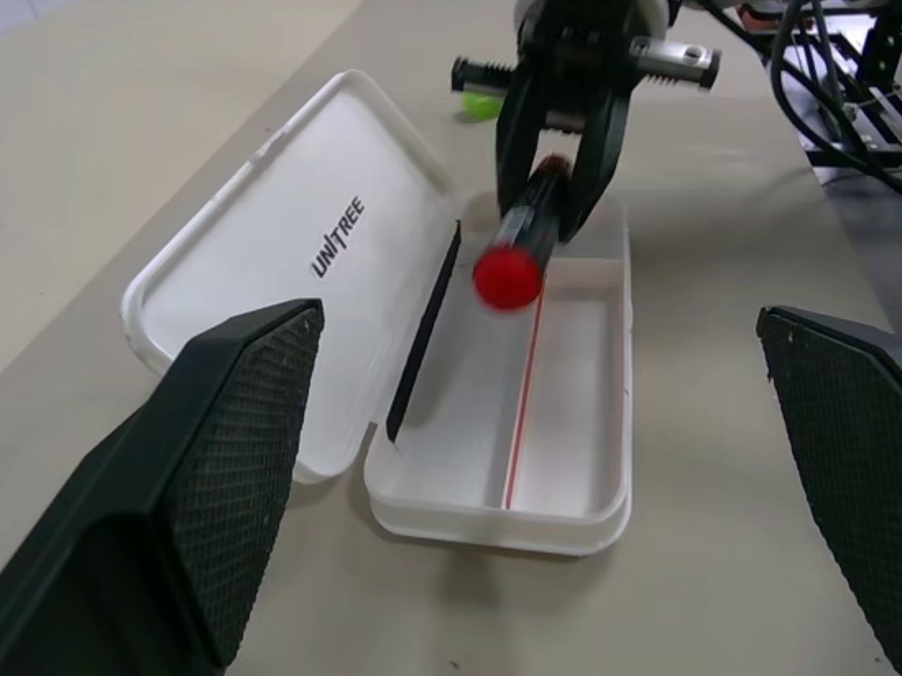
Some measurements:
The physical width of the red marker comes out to 19 mm.
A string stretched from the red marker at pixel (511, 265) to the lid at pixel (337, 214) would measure 113 mm.
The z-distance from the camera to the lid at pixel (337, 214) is 281 mm.
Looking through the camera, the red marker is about 199 mm away.
